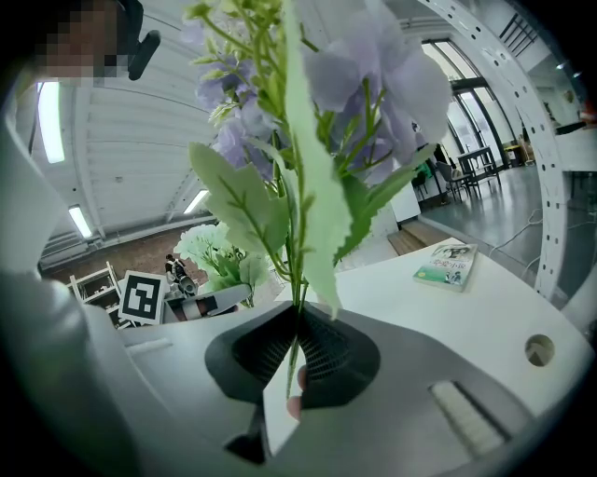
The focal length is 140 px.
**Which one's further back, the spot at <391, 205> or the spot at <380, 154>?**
the spot at <391, 205>

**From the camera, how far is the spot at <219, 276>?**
about 209 mm

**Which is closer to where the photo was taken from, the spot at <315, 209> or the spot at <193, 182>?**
the spot at <315, 209>

